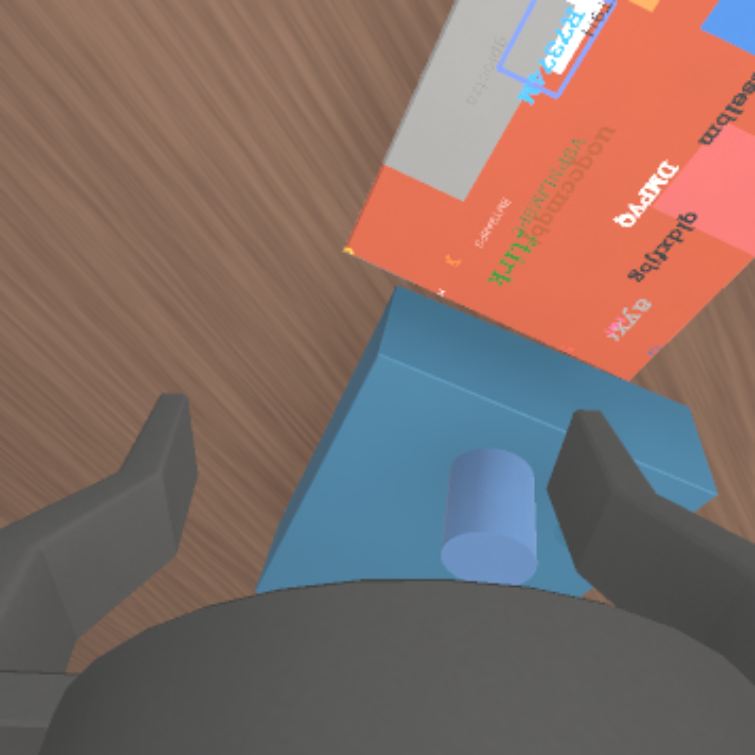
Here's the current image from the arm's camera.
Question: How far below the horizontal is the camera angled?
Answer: roughly 49°

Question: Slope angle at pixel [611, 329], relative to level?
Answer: roughly 0°

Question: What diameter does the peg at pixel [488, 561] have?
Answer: roughly 3 cm

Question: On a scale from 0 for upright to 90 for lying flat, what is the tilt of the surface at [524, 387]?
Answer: roughly 0°

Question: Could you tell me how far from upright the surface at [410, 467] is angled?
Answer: roughly 90°

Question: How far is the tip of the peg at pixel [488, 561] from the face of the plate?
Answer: roughly 3 cm

